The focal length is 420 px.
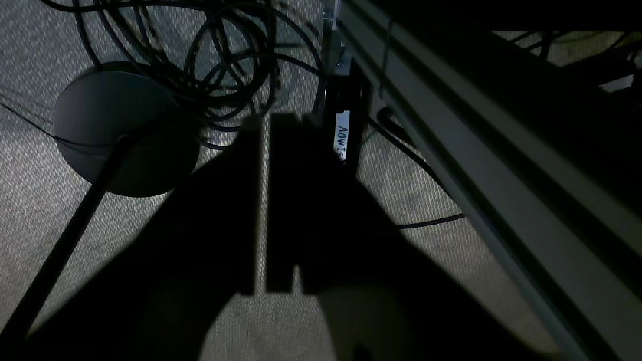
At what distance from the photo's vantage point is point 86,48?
64.6cm

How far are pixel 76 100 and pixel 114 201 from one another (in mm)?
193

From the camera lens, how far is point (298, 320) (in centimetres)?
85.8

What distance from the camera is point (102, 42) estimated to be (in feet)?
2.123

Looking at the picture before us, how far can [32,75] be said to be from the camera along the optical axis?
2.141 feet

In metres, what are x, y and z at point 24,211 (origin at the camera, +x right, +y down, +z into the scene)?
(-0.574, 0.060, 0.756)

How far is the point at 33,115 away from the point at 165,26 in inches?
11.42

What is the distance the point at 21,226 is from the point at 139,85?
1.279ft

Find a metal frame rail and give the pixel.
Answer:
(512,181)

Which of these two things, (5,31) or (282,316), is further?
(282,316)

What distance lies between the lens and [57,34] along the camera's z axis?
62.9cm

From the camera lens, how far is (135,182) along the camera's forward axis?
2.509ft

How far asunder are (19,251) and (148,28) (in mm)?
538

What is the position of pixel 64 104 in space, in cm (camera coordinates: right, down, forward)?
(-44.7, -13.2, 68.3)

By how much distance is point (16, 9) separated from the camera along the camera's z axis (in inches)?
23.67

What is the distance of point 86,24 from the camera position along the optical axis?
62.8 centimetres

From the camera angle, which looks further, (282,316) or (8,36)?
(282,316)
